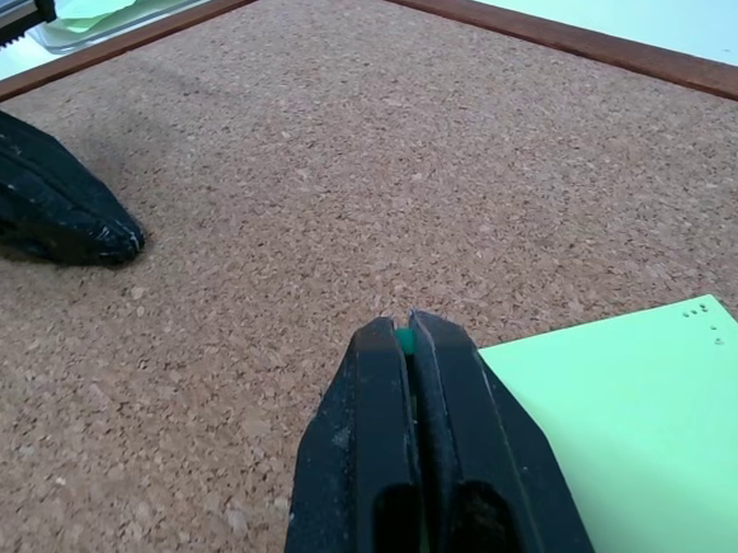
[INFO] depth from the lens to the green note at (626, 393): 0.10 m.
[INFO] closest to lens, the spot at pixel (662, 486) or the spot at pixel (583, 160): The spot at pixel (662, 486).
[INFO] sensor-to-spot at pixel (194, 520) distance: 0.09 m.
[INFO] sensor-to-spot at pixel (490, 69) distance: 0.19 m.
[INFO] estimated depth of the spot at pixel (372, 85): 0.19 m.
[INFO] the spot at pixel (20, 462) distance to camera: 0.10 m.
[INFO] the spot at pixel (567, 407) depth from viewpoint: 0.10 m.
